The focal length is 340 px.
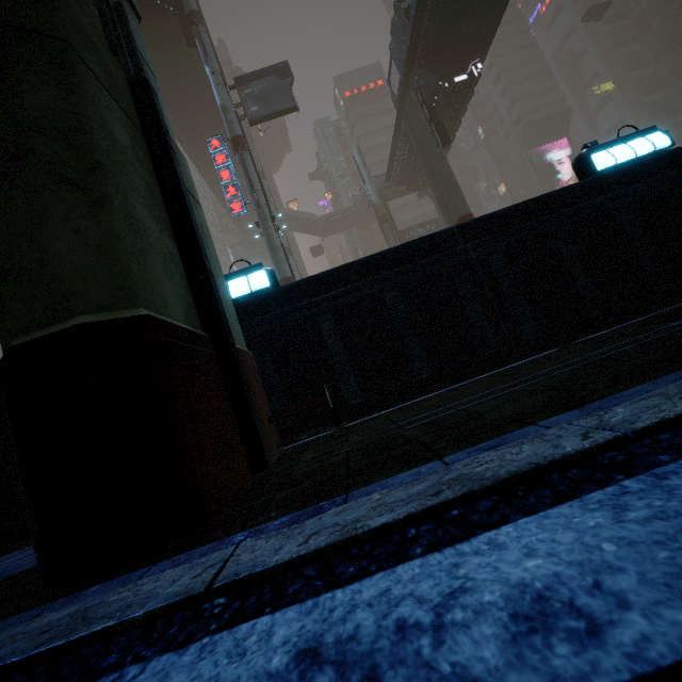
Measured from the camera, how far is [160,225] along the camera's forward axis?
246cm

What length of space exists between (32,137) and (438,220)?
38.3 m

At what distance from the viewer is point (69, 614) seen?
111 cm

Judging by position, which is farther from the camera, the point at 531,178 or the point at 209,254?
the point at 531,178

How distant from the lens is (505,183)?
6438 centimetres

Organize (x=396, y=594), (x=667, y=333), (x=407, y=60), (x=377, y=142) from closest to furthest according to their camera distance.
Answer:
(x=396, y=594) < (x=667, y=333) < (x=407, y=60) < (x=377, y=142)

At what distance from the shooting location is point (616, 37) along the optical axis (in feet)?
233

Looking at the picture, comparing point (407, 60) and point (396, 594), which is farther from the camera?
point (407, 60)

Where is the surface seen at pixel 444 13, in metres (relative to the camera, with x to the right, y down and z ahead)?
(5.45, -17.19, 17.89)

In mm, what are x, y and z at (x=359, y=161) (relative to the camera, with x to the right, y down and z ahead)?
(1982, -19088, 36250)

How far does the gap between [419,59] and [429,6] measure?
287cm

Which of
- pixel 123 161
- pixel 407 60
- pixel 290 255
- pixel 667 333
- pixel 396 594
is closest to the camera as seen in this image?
pixel 396 594

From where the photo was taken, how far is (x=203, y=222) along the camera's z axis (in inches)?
146

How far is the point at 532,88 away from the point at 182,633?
8171 centimetres

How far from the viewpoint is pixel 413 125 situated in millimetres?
20172

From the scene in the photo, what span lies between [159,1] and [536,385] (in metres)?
32.6

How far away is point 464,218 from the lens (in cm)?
1855

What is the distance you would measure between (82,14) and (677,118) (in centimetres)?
10416

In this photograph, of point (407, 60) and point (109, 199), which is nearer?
point (109, 199)

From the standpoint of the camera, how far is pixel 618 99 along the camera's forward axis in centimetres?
7188

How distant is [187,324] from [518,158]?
7720 centimetres

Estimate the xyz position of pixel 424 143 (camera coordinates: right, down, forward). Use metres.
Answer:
(4.82, -11.39, 19.66)

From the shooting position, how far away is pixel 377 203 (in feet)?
116
